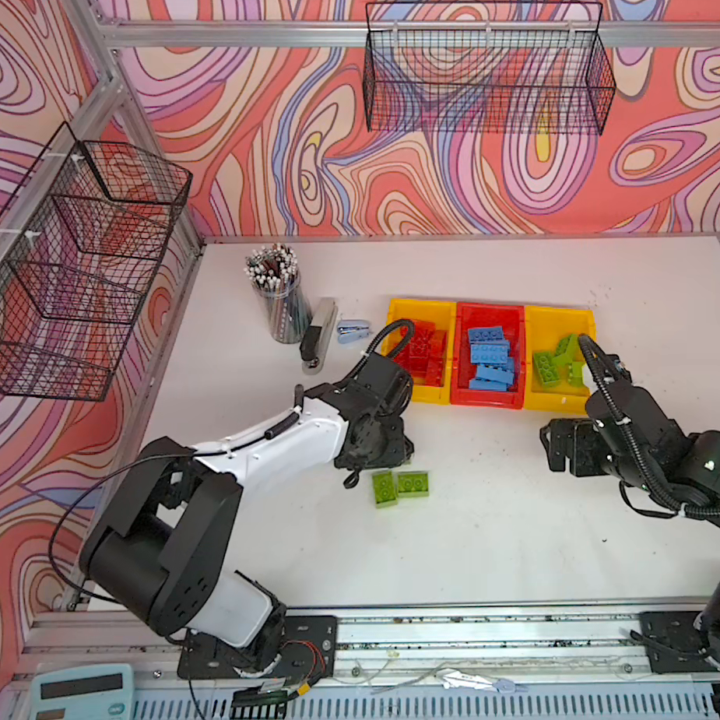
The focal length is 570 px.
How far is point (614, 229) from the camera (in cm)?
128.1
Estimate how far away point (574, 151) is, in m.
1.136
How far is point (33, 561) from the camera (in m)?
0.772
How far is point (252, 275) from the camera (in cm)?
94.0
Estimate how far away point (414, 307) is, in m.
1.030
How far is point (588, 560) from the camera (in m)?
0.829
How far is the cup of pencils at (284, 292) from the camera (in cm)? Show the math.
Edge pixels: (264, 244), (303, 340)
Actual size ≈ 18.9 cm
Size in pixels = sqrt((303 - 264)^2 + (340 - 244)^2) = 104 px
Distance from the camera = focal length * actual size / size in pixels = 570 * 18.9 / 104 = 103.6 cm
